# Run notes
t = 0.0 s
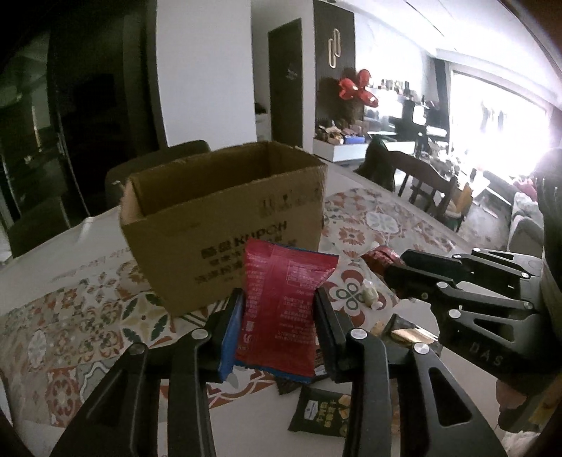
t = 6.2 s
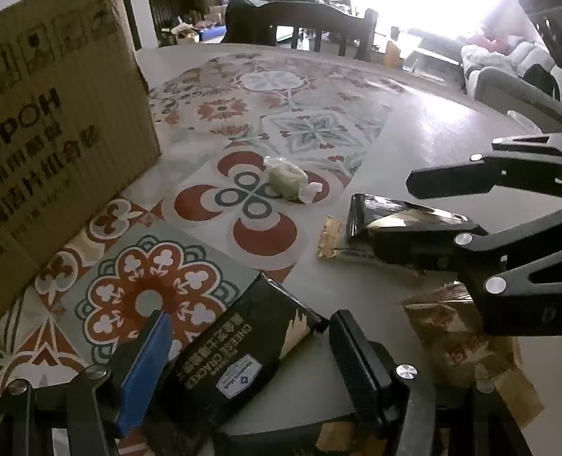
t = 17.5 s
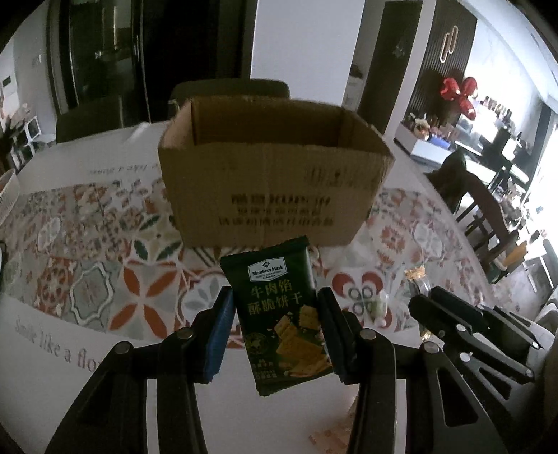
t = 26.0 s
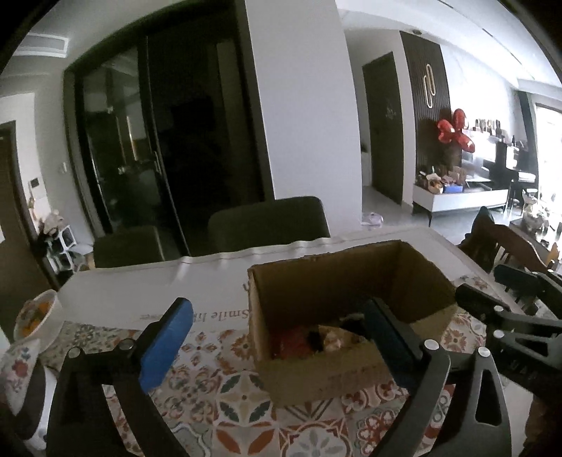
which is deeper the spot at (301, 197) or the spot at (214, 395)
the spot at (301, 197)
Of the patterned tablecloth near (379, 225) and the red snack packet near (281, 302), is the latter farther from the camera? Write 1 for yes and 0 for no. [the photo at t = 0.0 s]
0
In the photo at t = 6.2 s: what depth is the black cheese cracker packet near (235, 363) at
10.3 cm
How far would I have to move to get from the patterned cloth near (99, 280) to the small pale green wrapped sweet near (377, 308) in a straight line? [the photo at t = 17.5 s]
36.7 cm
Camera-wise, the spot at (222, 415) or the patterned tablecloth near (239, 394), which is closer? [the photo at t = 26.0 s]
the spot at (222, 415)
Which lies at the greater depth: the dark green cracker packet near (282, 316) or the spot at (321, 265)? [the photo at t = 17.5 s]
the spot at (321, 265)
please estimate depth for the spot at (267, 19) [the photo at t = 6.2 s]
55.2 cm
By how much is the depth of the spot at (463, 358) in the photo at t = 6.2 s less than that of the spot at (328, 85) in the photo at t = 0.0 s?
201.2 cm
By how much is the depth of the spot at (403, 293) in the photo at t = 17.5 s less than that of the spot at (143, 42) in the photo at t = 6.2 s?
178.3 cm
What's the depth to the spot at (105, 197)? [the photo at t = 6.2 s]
17.2 cm
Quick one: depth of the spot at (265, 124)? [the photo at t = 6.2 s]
24.1 cm
